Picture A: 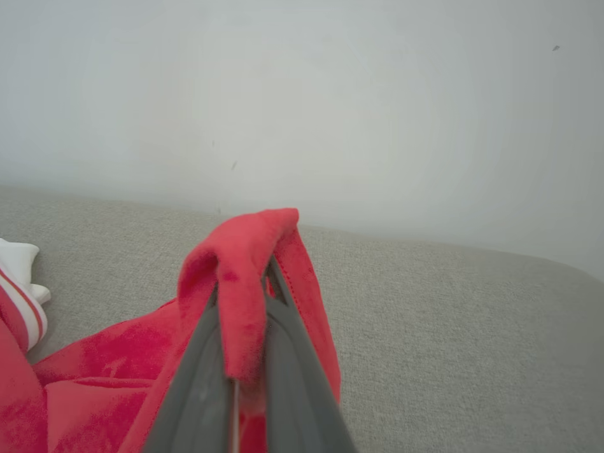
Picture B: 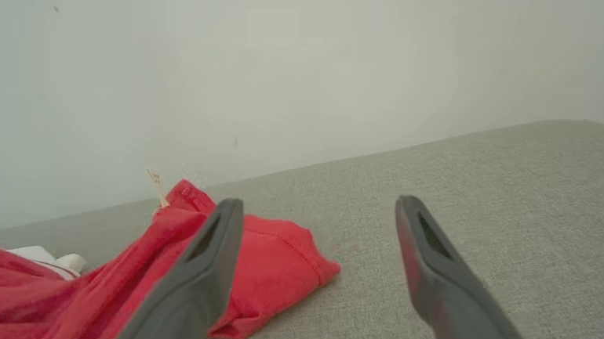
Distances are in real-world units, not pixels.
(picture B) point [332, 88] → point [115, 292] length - 0.445 meters.
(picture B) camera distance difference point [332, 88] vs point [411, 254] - 0.515 meters.
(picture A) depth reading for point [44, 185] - 0.557 meters.
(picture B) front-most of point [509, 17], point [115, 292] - Point [115, 292].
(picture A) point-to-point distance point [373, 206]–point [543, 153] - 0.229 meters.
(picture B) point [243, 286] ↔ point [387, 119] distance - 0.445 meters.
